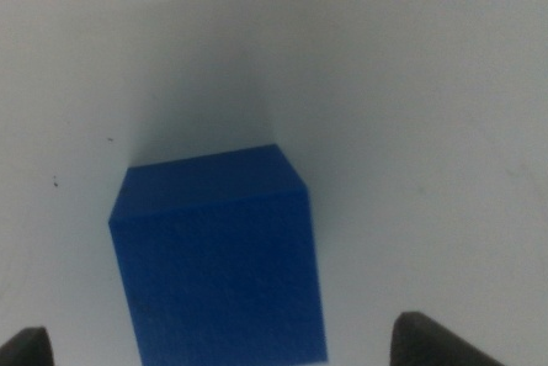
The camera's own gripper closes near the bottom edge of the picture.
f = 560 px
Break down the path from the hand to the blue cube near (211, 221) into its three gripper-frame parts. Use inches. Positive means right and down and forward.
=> -0.2, -1.0, +0.7
